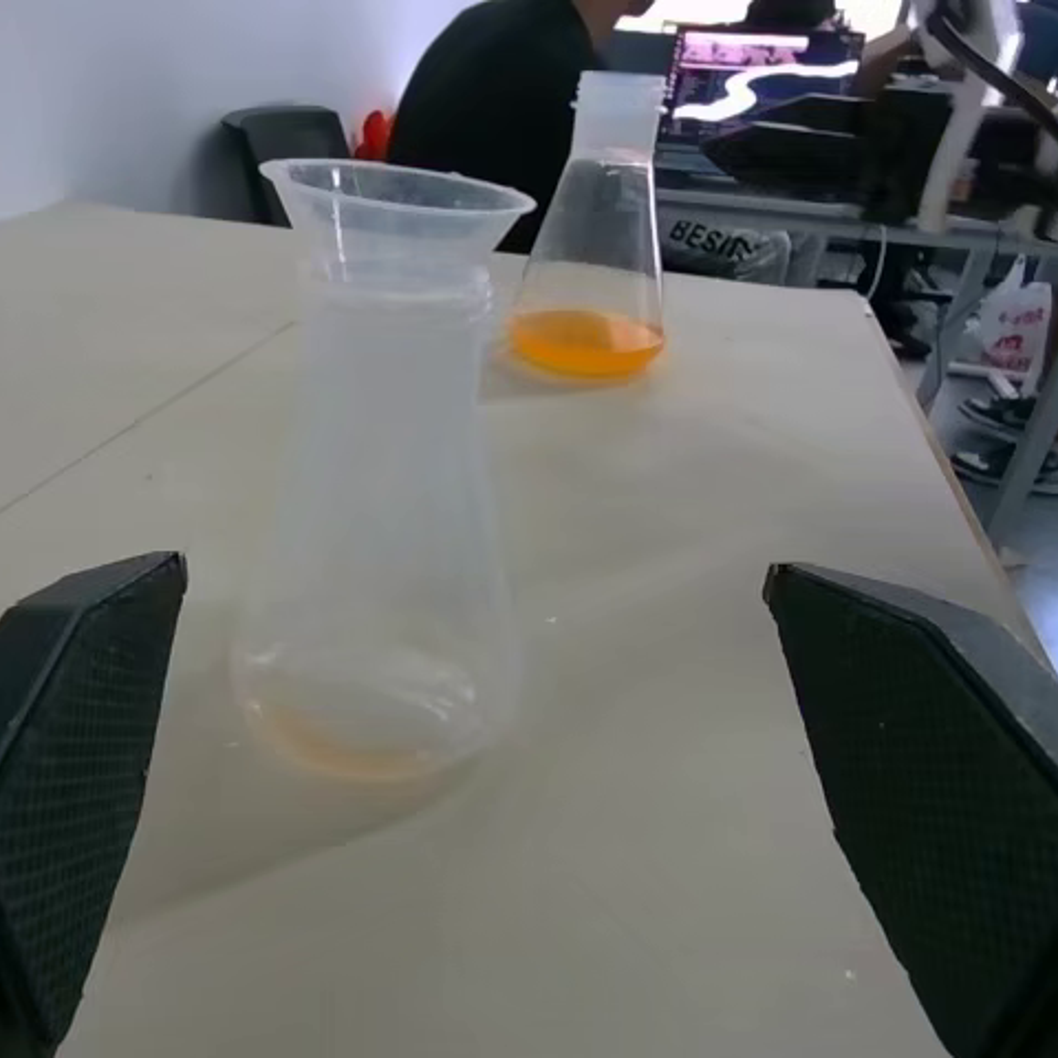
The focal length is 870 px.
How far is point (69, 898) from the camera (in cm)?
6.9
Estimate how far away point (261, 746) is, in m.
0.246
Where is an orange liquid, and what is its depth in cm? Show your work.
Position in the image: (576, 342)
Endpoints: (512, 344), (662, 344)
Size in pixels = 662 - 512 = 150 px
Physical size: about 8.7 cm
Distance = focal length * physical size / size in pixels = 870 * 8.7 / 150 = 50.5 cm
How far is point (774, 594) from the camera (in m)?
0.102
